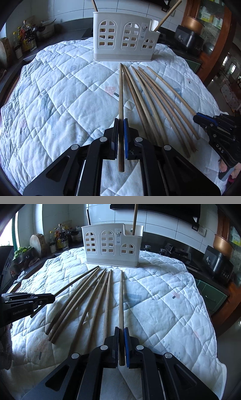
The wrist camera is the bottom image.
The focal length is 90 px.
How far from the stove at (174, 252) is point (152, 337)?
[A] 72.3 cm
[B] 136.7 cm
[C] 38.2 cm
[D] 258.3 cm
A

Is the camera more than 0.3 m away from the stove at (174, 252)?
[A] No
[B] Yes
B

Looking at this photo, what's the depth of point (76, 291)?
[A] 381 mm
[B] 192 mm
B

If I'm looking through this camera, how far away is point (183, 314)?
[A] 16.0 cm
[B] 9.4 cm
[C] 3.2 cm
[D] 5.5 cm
A

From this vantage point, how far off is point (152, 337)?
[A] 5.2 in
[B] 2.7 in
A

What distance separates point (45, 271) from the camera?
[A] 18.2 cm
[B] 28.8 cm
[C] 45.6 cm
B

